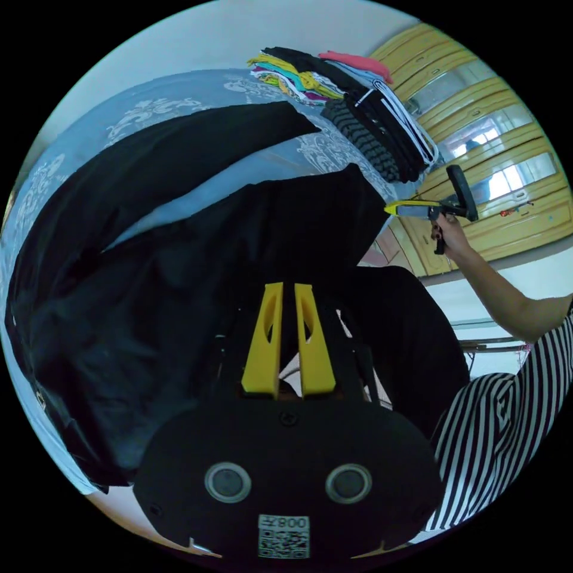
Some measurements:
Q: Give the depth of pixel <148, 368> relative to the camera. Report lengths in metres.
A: roughly 0.123 m
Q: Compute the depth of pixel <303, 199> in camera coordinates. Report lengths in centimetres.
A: roughly 22.8 cm
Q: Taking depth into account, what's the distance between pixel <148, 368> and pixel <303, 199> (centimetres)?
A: roughly 29.0 cm
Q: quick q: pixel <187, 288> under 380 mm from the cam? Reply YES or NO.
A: YES
